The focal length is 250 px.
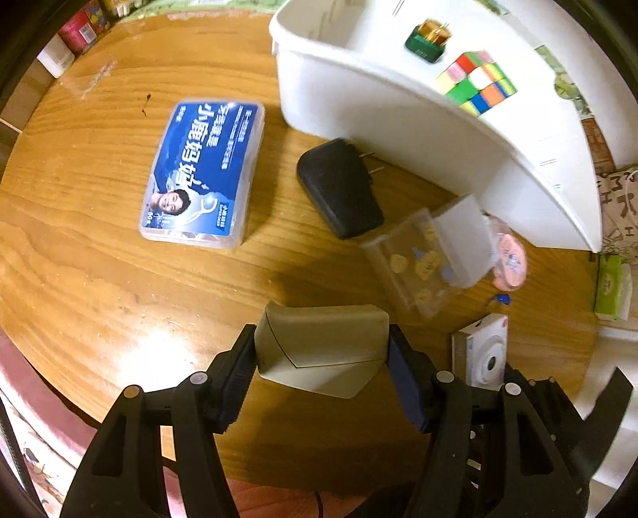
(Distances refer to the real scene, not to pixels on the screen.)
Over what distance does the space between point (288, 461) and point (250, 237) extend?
0.18 metres

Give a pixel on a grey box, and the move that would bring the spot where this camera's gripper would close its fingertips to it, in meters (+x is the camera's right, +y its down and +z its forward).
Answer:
(323,346), offset (0.002, -0.001, -0.031)

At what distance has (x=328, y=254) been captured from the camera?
157 millimetres

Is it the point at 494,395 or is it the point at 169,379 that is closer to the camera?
the point at 494,395

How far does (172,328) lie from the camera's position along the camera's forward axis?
140 mm

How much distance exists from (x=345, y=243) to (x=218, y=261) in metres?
0.08

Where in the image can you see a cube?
[476, 81]

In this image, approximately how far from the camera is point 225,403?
6.6 cm

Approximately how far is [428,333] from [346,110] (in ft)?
0.54

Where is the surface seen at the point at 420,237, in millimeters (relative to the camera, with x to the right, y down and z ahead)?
(60, -18, 138)

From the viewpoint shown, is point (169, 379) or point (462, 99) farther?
point (462, 99)

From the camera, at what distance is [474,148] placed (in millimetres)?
104

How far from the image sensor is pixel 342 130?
0.14 m

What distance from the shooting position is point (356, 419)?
0.16 meters

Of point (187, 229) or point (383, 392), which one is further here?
point (383, 392)

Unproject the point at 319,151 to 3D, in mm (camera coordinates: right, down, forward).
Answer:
(0, -67, 130)

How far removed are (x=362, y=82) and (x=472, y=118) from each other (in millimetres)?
54

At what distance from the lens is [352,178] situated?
13.5 cm

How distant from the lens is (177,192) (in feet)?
0.36
